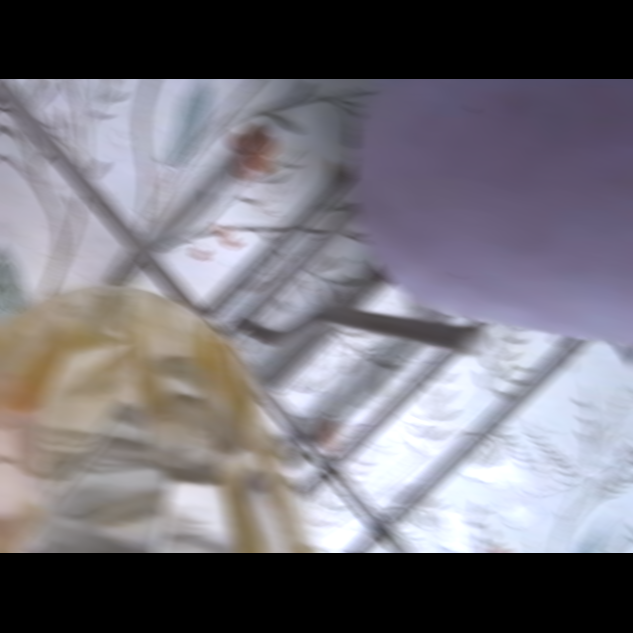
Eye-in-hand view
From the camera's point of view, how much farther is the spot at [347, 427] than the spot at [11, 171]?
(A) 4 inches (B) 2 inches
(B)
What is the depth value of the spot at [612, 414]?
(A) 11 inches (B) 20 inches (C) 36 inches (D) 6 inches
(A)
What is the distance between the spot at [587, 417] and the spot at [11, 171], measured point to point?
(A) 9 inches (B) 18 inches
(A)
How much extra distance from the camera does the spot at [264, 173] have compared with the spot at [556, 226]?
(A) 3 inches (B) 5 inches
(A)
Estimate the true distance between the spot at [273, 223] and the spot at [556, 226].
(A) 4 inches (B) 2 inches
(A)
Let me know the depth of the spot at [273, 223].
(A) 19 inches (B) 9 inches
(B)
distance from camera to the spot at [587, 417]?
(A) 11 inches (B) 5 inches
(A)
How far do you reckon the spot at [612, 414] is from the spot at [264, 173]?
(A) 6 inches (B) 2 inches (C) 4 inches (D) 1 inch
(A)
